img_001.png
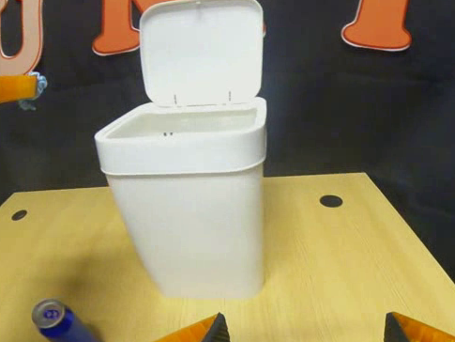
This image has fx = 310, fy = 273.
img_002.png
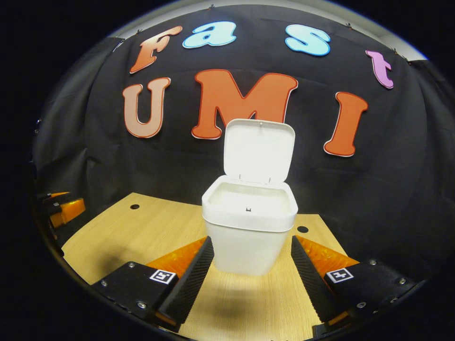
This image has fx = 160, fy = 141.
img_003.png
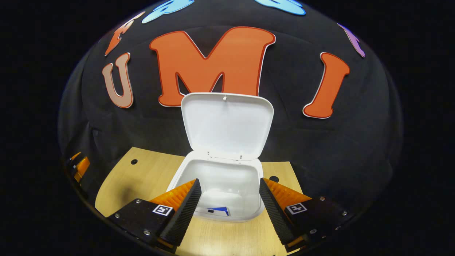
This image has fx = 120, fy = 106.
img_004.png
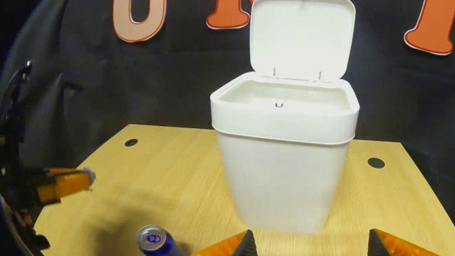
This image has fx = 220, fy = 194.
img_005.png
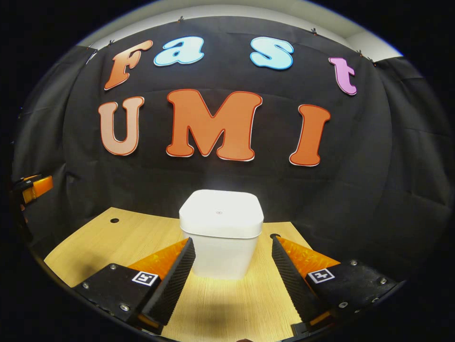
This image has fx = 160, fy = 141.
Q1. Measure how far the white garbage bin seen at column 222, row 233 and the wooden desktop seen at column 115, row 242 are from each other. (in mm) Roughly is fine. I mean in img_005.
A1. 483

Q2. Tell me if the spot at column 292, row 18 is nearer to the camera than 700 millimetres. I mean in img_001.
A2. yes

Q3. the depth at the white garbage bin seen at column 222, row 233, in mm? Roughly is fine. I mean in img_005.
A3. 279

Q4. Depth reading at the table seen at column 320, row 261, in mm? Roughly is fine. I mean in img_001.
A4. 457

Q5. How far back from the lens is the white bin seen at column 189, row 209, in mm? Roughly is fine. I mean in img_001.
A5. 323

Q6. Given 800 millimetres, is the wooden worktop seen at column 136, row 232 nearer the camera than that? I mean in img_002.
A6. yes

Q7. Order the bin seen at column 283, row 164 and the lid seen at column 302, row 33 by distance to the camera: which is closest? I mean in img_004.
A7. bin

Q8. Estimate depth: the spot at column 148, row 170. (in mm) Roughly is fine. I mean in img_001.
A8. 301

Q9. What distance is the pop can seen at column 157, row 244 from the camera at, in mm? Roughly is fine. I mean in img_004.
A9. 258

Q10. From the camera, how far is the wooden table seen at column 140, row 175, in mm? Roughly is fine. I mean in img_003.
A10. 450

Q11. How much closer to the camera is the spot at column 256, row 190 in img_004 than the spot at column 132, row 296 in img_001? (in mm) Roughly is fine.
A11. 102

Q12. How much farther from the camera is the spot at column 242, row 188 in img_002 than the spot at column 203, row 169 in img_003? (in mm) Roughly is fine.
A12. 56

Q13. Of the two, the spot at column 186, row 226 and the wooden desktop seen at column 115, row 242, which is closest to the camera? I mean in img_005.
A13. spot at column 186, row 226

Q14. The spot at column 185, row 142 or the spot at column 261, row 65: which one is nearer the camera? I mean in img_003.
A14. spot at column 261, row 65

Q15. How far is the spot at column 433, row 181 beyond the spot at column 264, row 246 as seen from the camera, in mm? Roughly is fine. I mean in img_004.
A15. 166

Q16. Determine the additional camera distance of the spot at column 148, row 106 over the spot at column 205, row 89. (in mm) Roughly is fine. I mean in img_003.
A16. 58

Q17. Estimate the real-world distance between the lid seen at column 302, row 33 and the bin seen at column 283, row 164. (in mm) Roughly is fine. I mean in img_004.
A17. 254

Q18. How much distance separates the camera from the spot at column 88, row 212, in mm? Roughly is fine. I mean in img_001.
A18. 641

